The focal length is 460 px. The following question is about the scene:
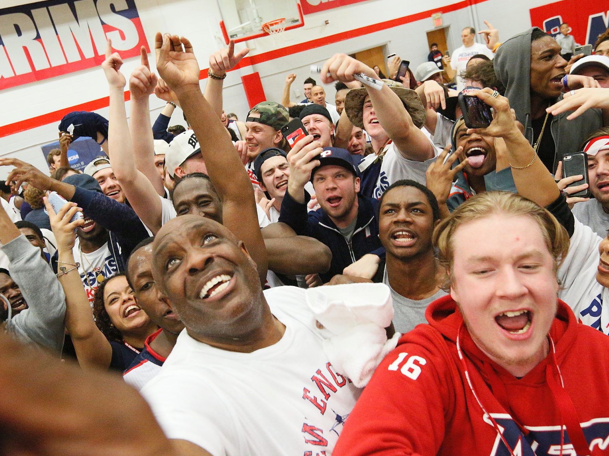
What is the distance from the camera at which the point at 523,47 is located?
2911 mm

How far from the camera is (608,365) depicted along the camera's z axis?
129 centimetres

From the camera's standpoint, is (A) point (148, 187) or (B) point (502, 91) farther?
(B) point (502, 91)

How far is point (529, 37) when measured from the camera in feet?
9.68

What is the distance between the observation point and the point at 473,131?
2702 mm

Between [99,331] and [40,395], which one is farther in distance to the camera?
[99,331]

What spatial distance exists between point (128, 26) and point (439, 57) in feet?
26.2

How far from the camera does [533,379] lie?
4.33ft

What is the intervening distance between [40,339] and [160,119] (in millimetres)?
3617

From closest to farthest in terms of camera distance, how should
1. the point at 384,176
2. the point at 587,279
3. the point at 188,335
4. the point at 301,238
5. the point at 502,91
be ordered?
the point at 188,335 → the point at 587,279 → the point at 301,238 → the point at 384,176 → the point at 502,91

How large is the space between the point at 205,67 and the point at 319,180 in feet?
27.4

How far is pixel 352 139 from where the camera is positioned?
4401mm

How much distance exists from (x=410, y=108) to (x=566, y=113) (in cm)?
99

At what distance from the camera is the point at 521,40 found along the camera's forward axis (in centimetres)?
295

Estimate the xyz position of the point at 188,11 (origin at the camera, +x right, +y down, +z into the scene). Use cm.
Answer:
(-257, -479, 991)

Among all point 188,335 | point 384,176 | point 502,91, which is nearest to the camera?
point 188,335

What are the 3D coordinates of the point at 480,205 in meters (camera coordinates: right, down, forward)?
(0.54, -0.07, 1.45)

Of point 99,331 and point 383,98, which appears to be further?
point 383,98

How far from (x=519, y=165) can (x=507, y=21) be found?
12.6 metres

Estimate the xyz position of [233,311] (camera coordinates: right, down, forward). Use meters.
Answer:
(-0.22, 0.26, 1.40)

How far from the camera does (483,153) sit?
2743 mm

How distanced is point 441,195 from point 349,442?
1.62 m

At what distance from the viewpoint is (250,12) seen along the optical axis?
9.45m
